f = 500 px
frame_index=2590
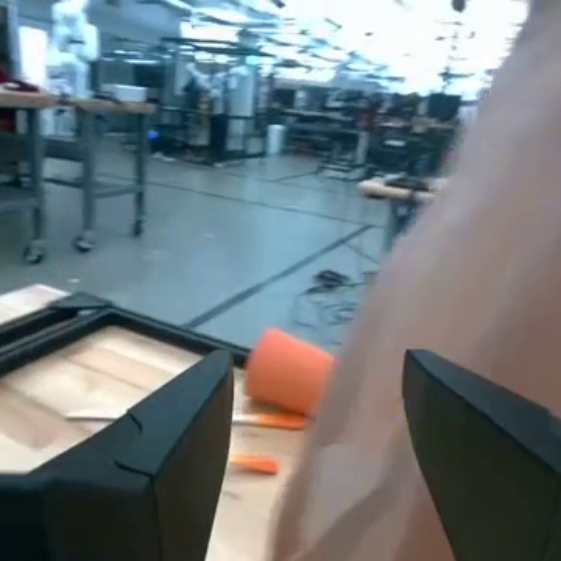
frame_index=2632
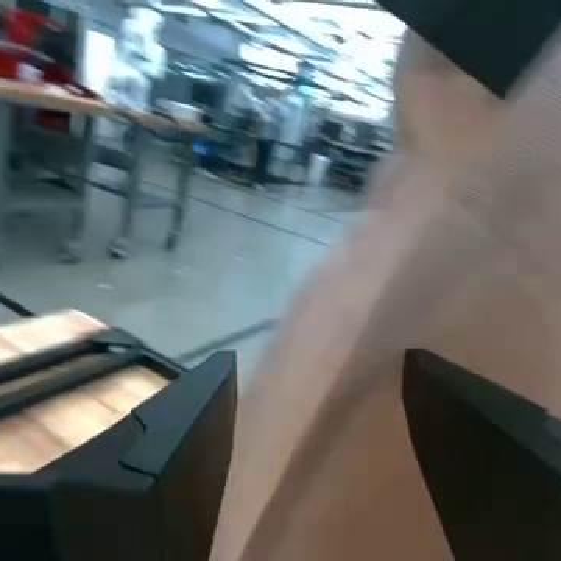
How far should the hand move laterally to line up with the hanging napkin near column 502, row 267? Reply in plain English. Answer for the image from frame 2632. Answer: About 35 mm to the right.
